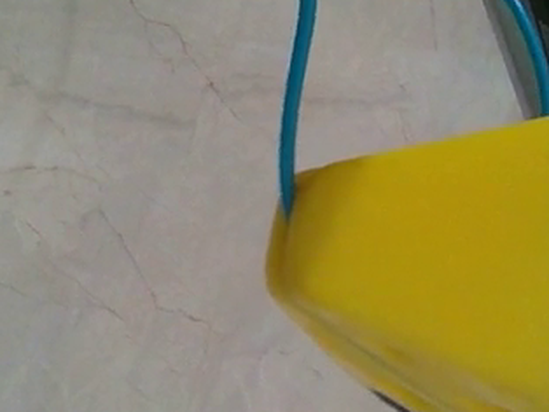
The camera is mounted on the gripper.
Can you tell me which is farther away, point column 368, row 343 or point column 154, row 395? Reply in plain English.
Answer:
Point column 154, row 395.
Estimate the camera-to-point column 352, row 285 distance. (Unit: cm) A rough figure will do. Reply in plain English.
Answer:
About 7 cm.
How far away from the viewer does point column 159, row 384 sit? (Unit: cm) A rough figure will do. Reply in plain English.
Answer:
Depth: 33 cm.
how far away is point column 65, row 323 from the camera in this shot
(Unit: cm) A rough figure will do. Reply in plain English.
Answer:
It's roughly 29 cm from the lens.
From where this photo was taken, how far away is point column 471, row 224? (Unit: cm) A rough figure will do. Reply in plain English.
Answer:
Roughly 7 cm from the viewpoint.
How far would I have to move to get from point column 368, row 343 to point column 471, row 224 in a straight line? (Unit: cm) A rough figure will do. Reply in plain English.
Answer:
Estimated: 2 cm.
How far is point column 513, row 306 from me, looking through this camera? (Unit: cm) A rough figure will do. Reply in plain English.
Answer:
6 cm from the camera.
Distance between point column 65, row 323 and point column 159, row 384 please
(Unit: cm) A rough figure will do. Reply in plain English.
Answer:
It comes to 7 cm.
